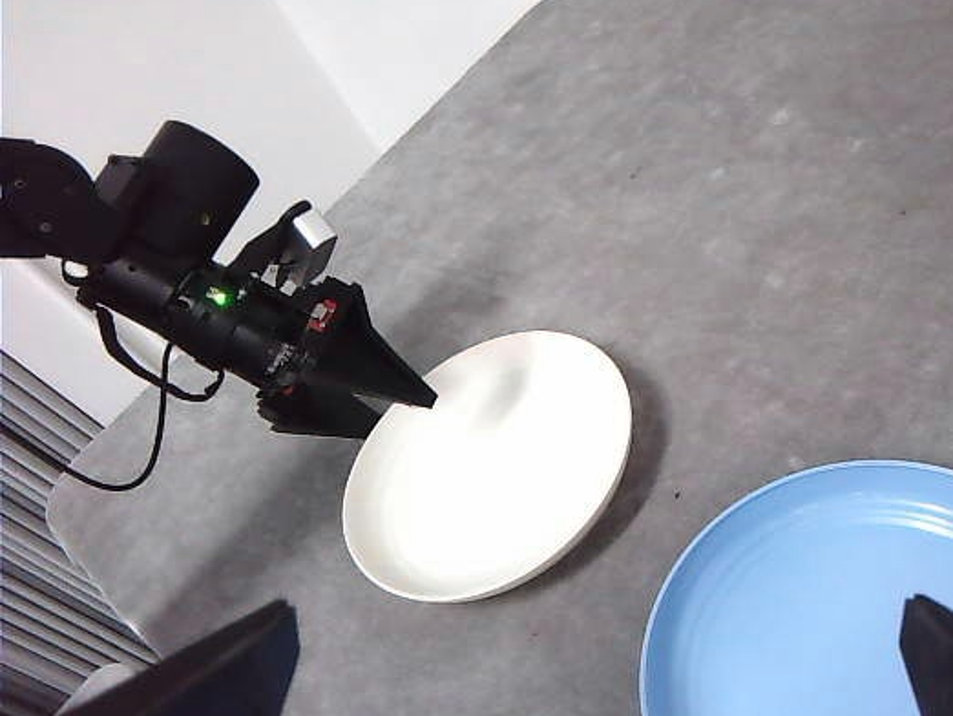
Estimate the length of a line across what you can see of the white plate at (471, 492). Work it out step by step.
Physical size ≈ 19.2 cm
Opposite edges: (371, 578), (610, 360)
Apparent size = √((610 - 371)² + (578 - 360)²) = 323 px
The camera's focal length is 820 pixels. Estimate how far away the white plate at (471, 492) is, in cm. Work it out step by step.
Depth = focal length × physical size / apparent size = 820 × 19.2 / 323 = 48.7 cm
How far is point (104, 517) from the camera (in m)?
0.66
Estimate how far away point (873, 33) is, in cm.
64.4
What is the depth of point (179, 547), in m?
0.61
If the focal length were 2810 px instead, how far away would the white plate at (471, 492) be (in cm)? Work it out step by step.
Depth = focal length × physical size / apparent size = 2810 × 19.2 / 323 = 167.0 cm
